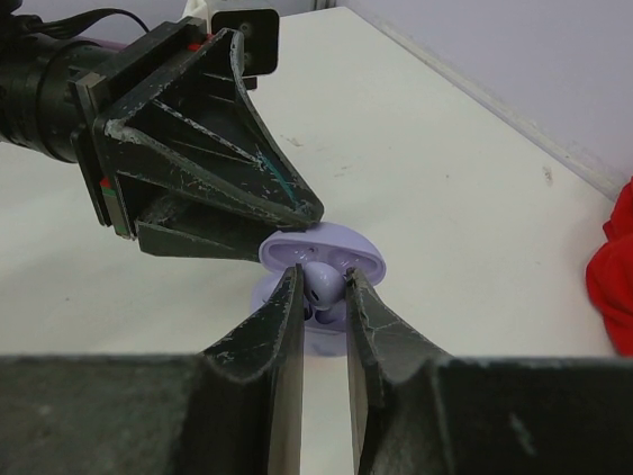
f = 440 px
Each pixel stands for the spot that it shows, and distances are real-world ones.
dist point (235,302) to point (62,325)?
The distance separating point (235,302) and point (62,325) is roughly 4.9in.
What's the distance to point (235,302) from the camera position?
The distance between the lens and point (235,302) is 13.8in.
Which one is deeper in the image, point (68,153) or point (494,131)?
Between point (494,131) and point (68,153), the more distant from the lens is point (494,131).
